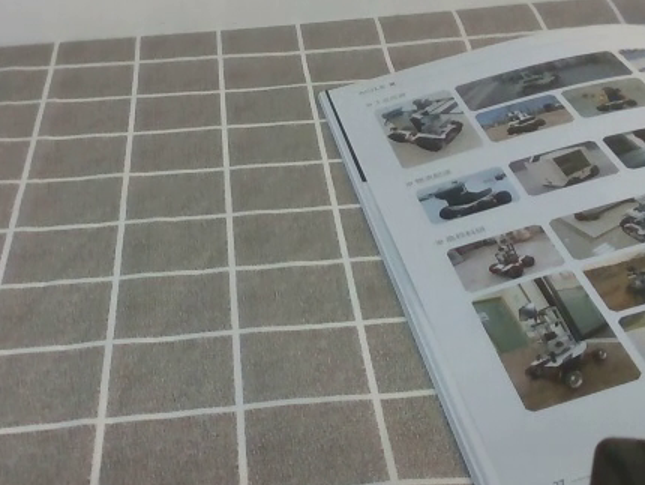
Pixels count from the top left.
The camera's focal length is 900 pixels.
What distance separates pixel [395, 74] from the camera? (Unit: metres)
It's about 0.530 metres away.
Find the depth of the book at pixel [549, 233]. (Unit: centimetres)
Roughly 39.2 centimetres.
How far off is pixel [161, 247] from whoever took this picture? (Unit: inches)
Its depth is about 16.5 inches.
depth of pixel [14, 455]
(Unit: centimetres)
Maybe 32.5 centimetres.
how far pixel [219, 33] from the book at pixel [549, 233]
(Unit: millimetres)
About 289 millimetres.
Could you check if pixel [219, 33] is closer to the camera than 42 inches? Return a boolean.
true
